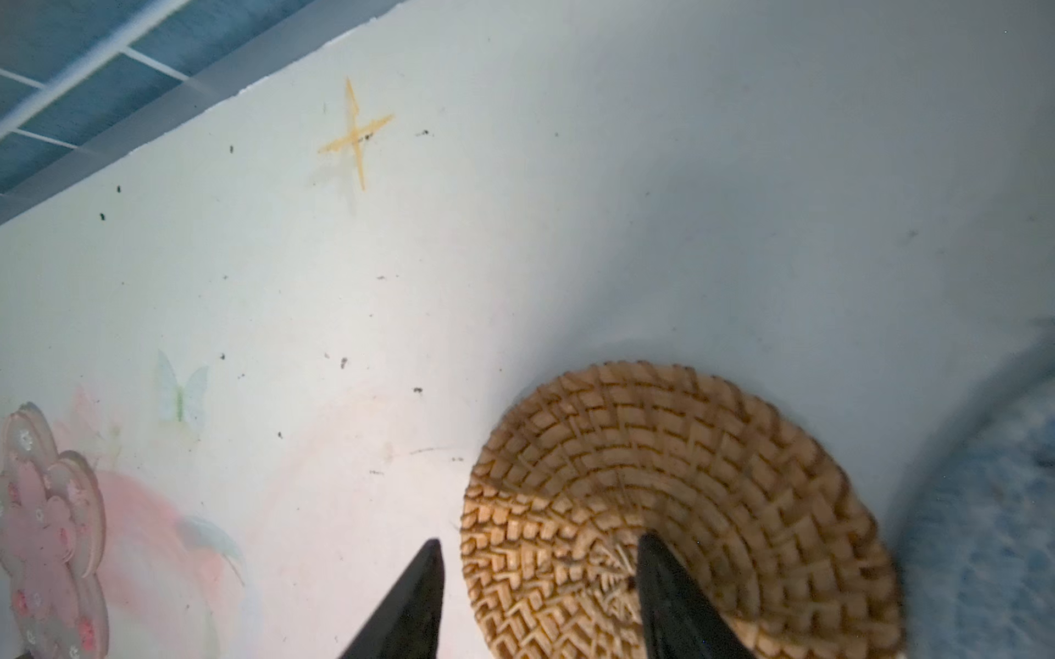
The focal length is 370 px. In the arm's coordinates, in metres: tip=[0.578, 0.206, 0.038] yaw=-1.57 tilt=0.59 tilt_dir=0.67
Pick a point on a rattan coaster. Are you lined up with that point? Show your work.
Rattan coaster: at (635, 447)
Spot straight below the gripper: (548, 533)
Gap right in the image ~ 0.024 m
Gap up in the image ~ 0.025 m
Image right, in the arm's axes = (cos(yaw), sin(yaw)) = (cos(-1.57), sin(-1.57)) = (0.001, -1.000)
Image up, in the arm's axes = (-sin(yaw), cos(yaw)) = (1.000, 0.001)
Move = gap right * image right + gap up * image up = 0.024 * (0.001, -1.000) + 0.025 * (1.000, 0.001) = (0.025, -0.024) m
Goal = tip + move = (0.578, 0.206) + (0.025, -0.024) = (0.603, 0.182) m
Length of the move = sqrt(0.025**2 + (-0.024)**2) = 0.035 m
Lined up (within 0.02 m)? 0.035 >= 0.02, so no
